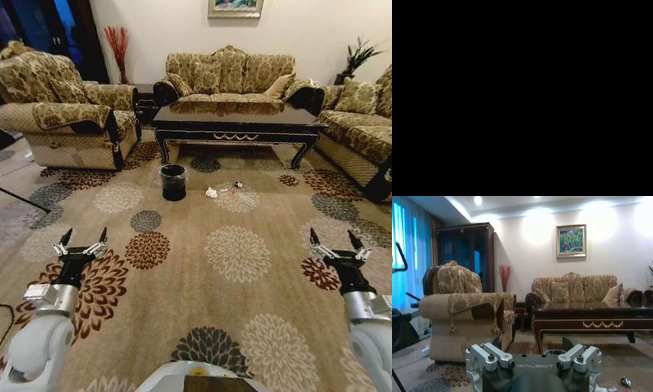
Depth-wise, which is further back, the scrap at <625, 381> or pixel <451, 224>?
pixel <451, 224>
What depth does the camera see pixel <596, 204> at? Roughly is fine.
roughly 3.5 m
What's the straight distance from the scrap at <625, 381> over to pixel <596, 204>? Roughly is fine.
roughly 3.4 m
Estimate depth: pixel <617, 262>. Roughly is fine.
roughly 3.4 m
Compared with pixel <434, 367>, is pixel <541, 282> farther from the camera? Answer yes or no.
yes
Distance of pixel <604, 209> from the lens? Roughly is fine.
roughly 3.4 m
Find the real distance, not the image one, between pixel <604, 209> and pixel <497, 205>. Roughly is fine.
roughly 2.9 m
